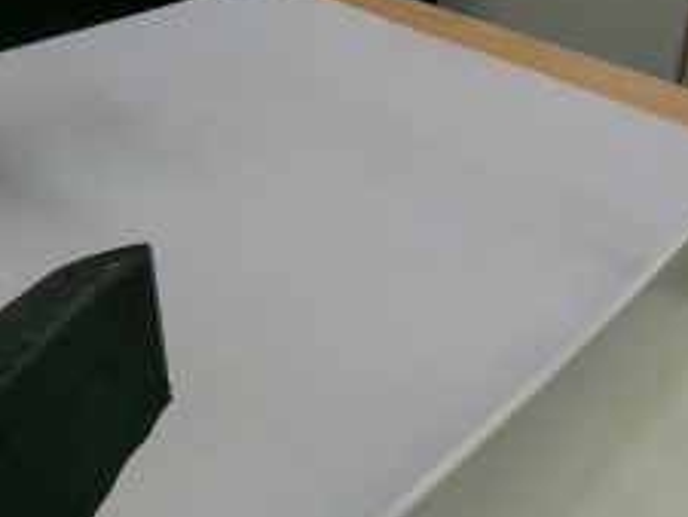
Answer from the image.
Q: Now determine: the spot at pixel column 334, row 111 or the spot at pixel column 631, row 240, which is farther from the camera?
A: The spot at pixel column 334, row 111.
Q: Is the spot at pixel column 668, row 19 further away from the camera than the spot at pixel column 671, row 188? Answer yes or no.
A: Yes.
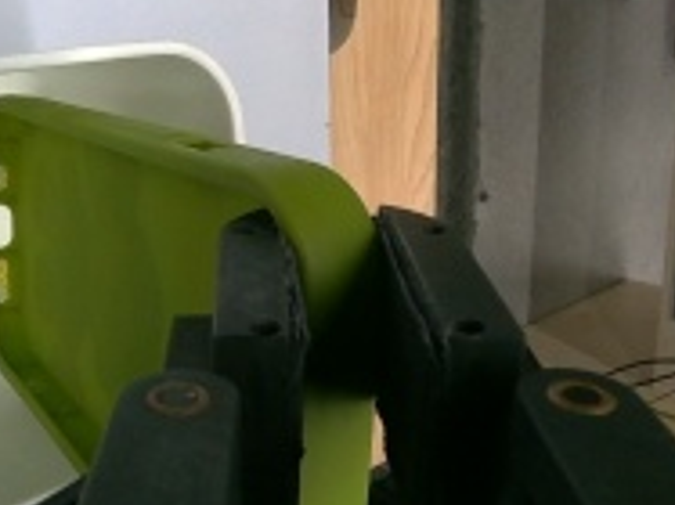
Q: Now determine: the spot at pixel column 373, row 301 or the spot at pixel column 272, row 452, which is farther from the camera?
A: The spot at pixel column 373, row 301.
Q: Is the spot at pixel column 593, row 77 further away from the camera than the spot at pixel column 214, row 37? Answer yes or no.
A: Yes.
